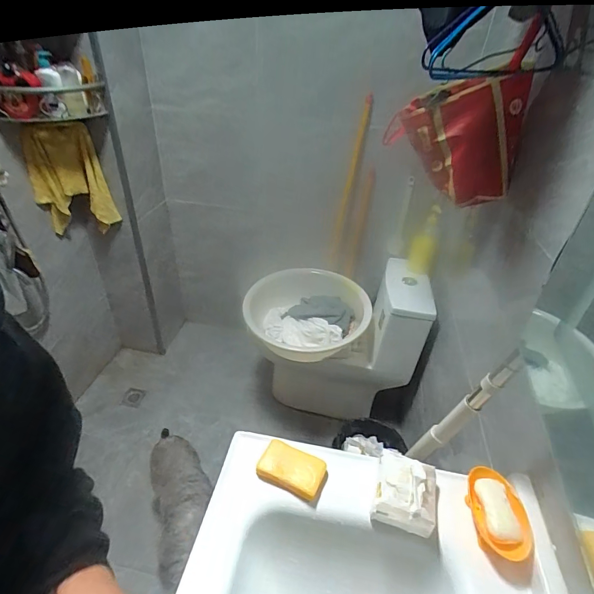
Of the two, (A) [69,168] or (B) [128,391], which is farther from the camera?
(B) [128,391]

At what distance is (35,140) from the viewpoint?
127.3cm

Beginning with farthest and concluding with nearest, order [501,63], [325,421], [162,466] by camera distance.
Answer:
[325,421]
[162,466]
[501,63]

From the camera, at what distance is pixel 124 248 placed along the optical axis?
5.122ft

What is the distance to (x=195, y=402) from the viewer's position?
163.0cm

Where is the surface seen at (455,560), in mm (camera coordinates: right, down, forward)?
(233, 388, 556)

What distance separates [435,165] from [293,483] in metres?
0.749

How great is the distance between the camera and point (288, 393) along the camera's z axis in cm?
165.0

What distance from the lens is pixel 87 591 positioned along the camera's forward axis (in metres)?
0.294

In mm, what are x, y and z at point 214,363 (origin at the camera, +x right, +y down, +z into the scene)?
(-396, 319, 1801)

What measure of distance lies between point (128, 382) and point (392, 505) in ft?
4.755

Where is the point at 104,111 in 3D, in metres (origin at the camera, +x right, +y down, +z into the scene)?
(-0.646, -0.620, 1.263)

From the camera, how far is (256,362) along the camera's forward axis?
1.738 meters

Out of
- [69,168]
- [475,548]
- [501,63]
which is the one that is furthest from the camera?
[69,168]

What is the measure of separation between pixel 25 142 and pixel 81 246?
434 mm

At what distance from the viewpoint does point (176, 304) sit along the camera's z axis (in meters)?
1.961

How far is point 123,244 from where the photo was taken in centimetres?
154.9

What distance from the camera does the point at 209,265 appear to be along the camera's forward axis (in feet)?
6.200

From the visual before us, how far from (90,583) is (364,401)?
1.326 m

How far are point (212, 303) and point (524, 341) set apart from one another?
4.641 ft

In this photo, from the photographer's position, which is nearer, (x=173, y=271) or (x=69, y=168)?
(x=69, y=168)

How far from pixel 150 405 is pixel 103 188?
897 millimetres

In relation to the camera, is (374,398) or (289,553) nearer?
(289,553)
